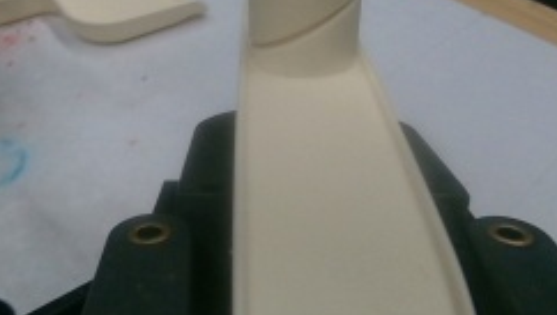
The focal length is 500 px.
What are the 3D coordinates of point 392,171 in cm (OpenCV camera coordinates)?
(1.9, 0.2, 8.3)

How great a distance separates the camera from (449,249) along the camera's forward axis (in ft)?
0.239

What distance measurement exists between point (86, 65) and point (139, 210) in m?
0.140

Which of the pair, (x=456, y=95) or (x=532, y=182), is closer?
(x=532, y=182)

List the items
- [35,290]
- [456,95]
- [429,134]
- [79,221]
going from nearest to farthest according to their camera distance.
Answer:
[35,290] → [79,221] → [429,134] → [456,95]

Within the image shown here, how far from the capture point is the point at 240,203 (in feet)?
0.259

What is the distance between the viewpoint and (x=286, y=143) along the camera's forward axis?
0.087 meters

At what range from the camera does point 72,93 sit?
0.326 meters

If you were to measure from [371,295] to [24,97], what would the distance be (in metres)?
0.315

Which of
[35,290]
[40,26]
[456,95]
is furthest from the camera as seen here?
[40,26]

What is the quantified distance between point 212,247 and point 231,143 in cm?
2.3

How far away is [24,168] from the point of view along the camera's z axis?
0.914ft

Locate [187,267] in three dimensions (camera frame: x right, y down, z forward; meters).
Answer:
(-0.012, 0.014, 0.065)

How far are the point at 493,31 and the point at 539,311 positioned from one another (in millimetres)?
400

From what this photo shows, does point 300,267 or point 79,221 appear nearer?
point 300,267

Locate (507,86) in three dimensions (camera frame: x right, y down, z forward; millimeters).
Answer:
(163, -51, 360)

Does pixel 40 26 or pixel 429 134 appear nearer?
pixel 429 134

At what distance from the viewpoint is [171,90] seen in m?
0.333

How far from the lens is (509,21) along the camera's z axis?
44.8cm

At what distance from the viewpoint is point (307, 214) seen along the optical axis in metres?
0.077

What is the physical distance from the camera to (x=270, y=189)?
0.264 feet
